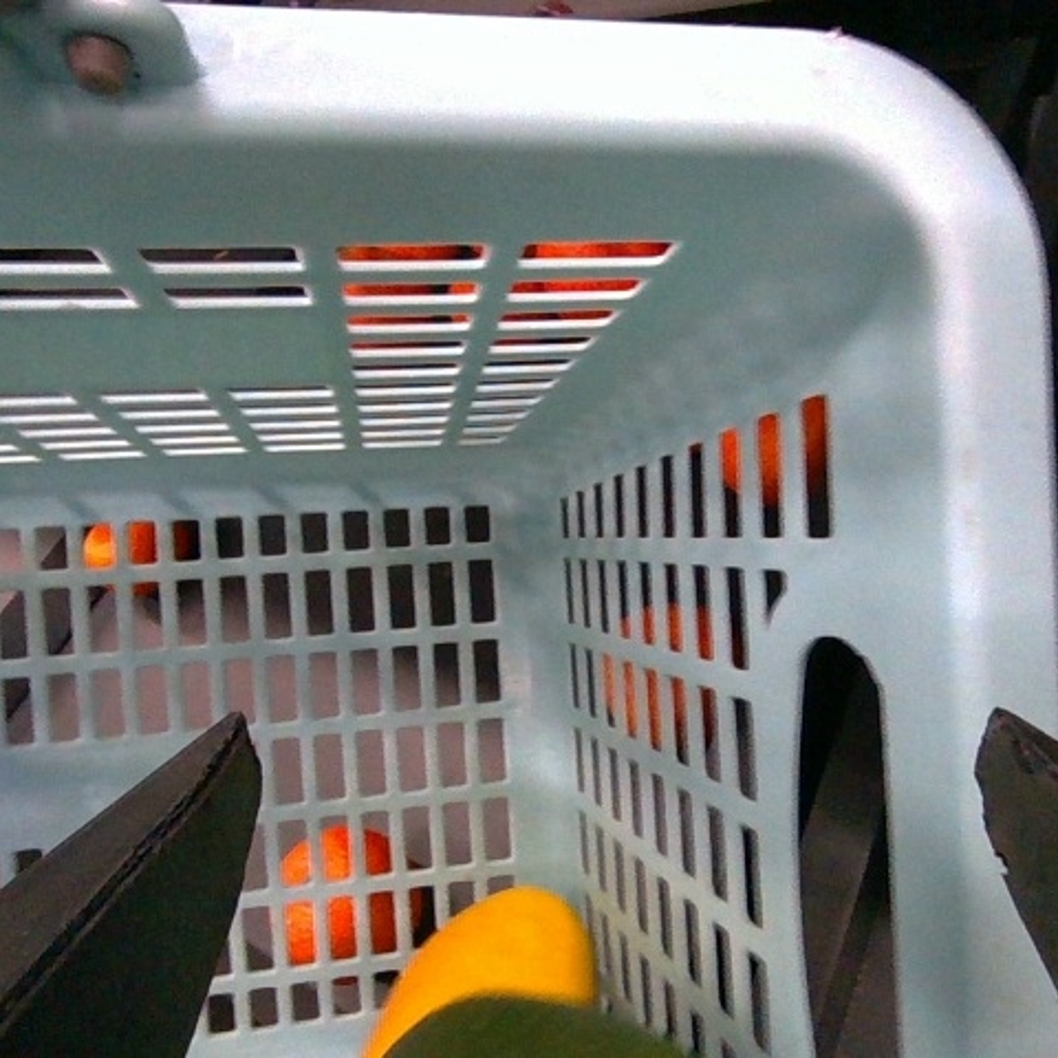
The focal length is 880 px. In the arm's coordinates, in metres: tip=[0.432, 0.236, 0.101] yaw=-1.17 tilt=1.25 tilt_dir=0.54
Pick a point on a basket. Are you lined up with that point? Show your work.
Basket: at (922, 265)
Where the gripper would land if lowered vertically: (797, 997)
Error right in the picture ≈ 0.054 m
Error up in the picture ≈ 0.067 m
Picture right, in the arm's axes = (cos(yaw), sin(yaw)) = (cos(-1.17), sin(-1.17)) = (0.390, -0.921)
Picture up, in the arm's axes = (-sin(yaw), cos(yaw)) = (0.921, 0.390)
Move = error right × picture right + error up × picture up = 0.054 × (0.390, -0.921) + 0.067 × (0.921, 0.390) = (0.083, -0.024) m
New position = tip + move = (0.432, 0.236) + (0.083, -0.024) = (0.515, 0.212) m
Length of the move = √(0.083² + (-0.024)²) = 0.086 m
Lined up (within 0.02 m)? 0.086 ≥ 0.02, so no
